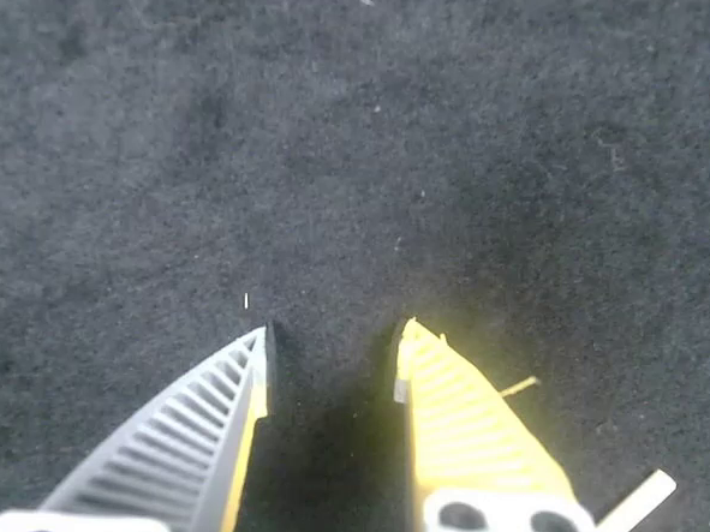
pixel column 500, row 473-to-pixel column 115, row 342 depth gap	0.04 m.
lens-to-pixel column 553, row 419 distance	0.14 m.
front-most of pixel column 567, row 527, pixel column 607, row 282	Pixel column 567, row 527.
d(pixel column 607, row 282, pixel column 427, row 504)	0.08 m.
